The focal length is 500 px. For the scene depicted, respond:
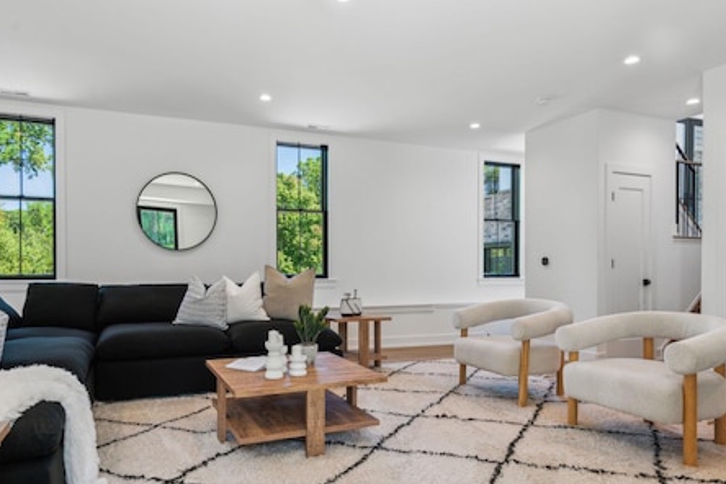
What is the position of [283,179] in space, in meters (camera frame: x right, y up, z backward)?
(-0.93, 0.72, -5.80)

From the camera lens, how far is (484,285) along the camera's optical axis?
6.83 m

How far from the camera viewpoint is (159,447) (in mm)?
2538

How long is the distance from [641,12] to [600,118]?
1976 millimetres

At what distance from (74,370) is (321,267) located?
11.6 ft

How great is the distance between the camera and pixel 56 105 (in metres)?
4.71

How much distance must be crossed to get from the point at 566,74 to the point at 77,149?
4476 millimetres

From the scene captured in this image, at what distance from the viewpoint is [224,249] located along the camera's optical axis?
5369 mm

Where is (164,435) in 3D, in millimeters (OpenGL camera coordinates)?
(-1128, -1099, -2719)

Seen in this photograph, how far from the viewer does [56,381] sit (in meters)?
2.03

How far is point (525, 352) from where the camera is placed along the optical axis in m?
3.50

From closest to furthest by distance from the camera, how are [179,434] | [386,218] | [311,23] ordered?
1. [179,434]
2. [311,23]
3. [386,218]

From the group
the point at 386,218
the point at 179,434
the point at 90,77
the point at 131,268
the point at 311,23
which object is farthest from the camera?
the point at 386,218

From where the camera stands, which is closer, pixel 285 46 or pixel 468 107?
pixel 285 46

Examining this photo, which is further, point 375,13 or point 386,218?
point 386,218

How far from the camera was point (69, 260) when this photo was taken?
15.6 feet

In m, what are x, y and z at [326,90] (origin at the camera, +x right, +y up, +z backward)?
(-0.33, 1.32, -4.48)

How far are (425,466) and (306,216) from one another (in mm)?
3904

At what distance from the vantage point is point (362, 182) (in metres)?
6.17

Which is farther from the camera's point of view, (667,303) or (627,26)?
(667,303)

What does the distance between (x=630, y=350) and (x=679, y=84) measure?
250 cm

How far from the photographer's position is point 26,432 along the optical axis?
160 cm

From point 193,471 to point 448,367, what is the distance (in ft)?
9.68
